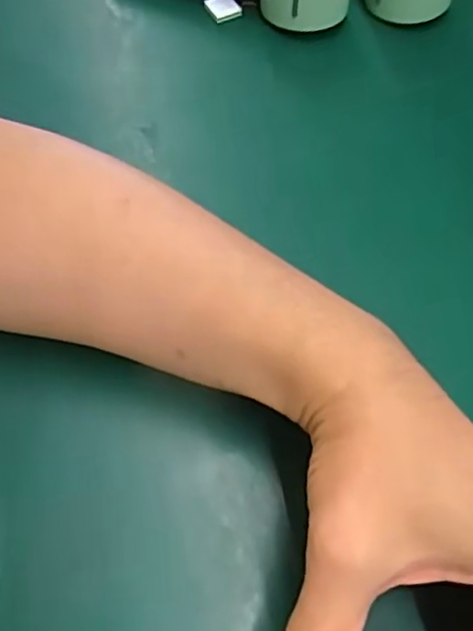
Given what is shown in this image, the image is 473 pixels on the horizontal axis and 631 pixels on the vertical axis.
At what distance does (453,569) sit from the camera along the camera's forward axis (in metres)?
0.21

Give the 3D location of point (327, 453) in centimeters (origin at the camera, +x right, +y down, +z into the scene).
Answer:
(3.3, 5.0, 23.5)

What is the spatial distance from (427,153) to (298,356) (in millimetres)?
250

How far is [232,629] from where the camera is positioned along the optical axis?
0.884 ft

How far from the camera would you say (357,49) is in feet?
1.44

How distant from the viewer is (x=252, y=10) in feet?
1.46

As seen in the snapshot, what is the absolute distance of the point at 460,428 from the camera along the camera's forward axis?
0.750 feet

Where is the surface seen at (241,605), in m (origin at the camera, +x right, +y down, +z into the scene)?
(0.002, 0.121, 0.274)

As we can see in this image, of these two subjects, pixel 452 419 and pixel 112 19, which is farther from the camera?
pixel 112 19

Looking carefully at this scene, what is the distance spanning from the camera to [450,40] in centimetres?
42.6

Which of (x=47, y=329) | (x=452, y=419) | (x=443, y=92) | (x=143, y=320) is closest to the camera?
(x=452, y=419)

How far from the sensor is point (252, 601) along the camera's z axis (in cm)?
27.5

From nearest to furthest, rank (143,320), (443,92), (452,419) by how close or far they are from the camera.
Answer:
(452,419) → (143,320) → (443,92)

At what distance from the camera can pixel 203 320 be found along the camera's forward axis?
0.25m

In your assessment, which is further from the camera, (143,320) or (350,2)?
(350,2)

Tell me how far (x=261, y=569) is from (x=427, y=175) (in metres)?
0.28

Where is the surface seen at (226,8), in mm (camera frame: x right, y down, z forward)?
(-7, -222, 444)

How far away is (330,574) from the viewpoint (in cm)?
21.0

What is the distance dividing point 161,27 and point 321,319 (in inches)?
11.24

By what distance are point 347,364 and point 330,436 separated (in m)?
0.03

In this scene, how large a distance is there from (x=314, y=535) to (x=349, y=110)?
0.990 ft
